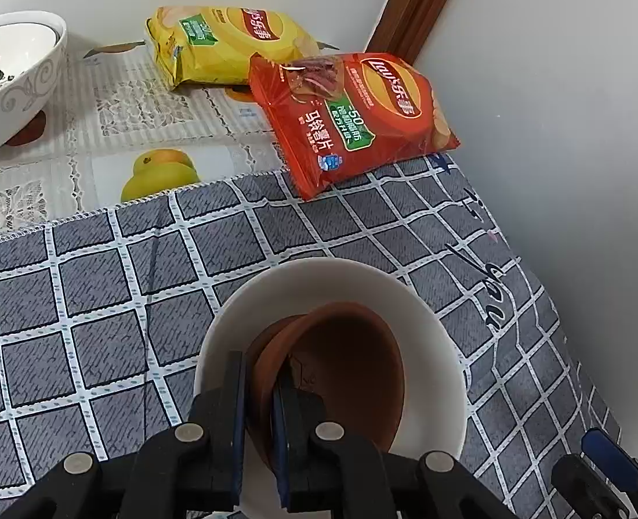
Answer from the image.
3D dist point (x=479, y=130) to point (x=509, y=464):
0.410 meters
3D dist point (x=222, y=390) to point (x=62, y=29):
0.282 meters
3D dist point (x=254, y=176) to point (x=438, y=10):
0.414 meters
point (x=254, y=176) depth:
0.240 meters
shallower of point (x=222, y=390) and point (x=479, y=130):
point (x=222, y=390)
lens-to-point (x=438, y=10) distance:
0.405 meters
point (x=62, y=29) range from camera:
0.177 meters
